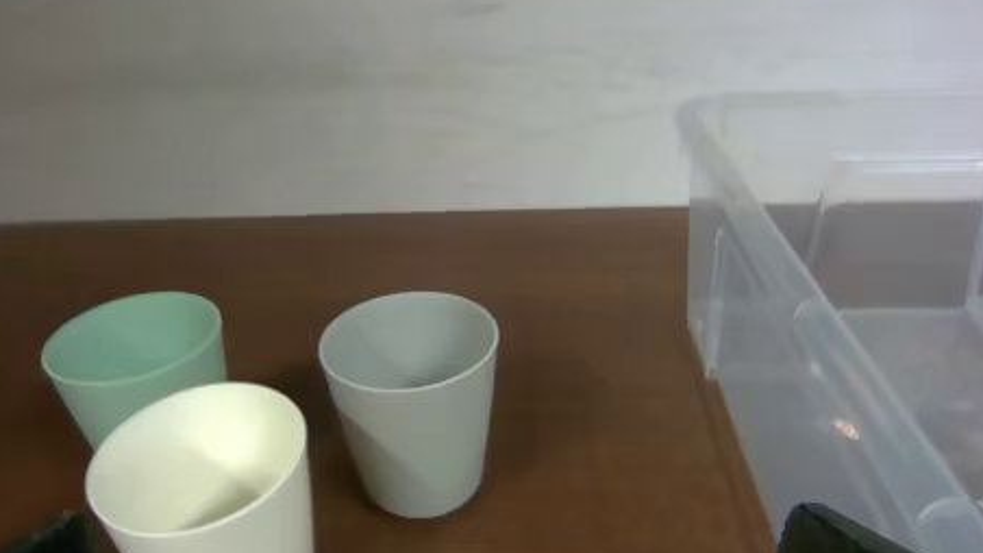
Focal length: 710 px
Tell me which is farther from the gripper's fingertips, the pale green cup at x=133, y=349 or the container at x=916, y=227.
Answer: the container
Left or right: which way does the pale green cup at x=133, y=349 travel to reach the grey cup at x=409, y=347 in this shot?
Answer: right
Would the fingertips stop short of the grey cup at x=409, y=347 with the gripper advancing 0.3 m? Reply YES or NO.
Answer: NO
